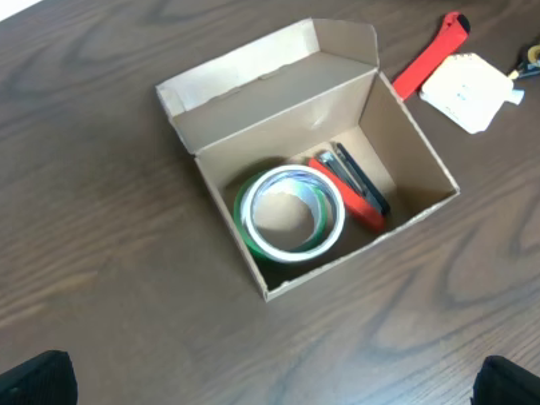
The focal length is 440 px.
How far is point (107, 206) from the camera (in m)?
0.478
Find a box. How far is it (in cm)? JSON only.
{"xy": [293, 94], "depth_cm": 41.9}
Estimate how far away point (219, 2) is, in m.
0.547
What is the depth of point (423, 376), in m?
0.430
